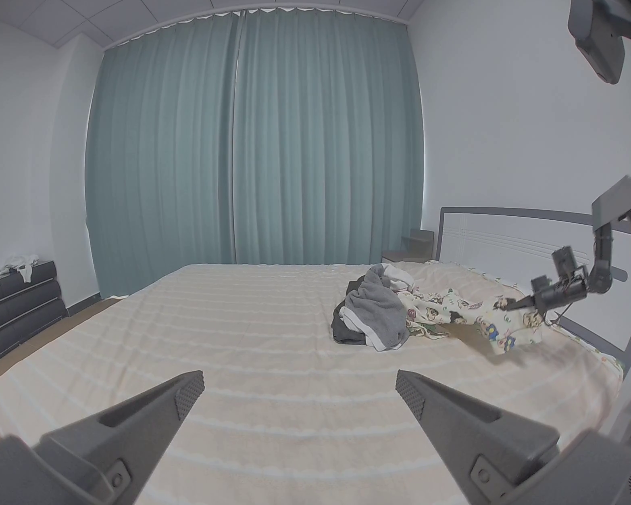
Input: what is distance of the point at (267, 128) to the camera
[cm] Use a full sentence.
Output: Along the camera's viewing axis, the point at (267, 128) is 155.0 cm out.
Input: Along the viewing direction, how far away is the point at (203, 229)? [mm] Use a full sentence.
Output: Along the camera's viewing axis, the point at (203, 229) is 1623 mm out.
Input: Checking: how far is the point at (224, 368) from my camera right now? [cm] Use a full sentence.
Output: In this image, the depth of the point at (224, 368) is roughly 42.1 cm.
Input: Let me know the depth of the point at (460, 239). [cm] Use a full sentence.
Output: Relative to the camera, the point at (460, 239) sits at a depth of 131.7 cm.
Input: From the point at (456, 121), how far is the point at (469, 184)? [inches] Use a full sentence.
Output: The direct distance between the point at (456, 121) and the point at (469, 184) works out to 20.1 in.
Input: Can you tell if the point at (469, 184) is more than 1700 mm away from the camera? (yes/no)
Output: no
